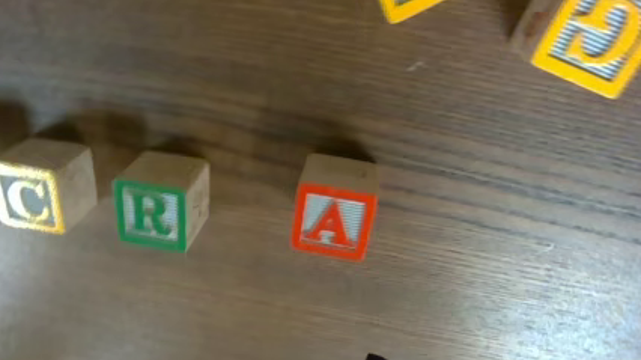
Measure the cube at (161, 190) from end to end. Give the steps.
Physical size: about 4.1 cm
Edge pixels: (161, 152), (161, 247)
Apparent size = 247 - 152 = 95 px
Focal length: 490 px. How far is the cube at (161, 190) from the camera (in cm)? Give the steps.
Distance = focal length * physical size / apparent size = 490 * 4.1 / 95 = 21.1 cm
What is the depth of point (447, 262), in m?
0.227
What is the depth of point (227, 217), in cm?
23.0
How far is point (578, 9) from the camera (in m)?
0.142
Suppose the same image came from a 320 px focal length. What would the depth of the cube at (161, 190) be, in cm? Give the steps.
Distance = focal length * physical size / apparent size = 320 * 4.1 / 95 = 13.8 cm
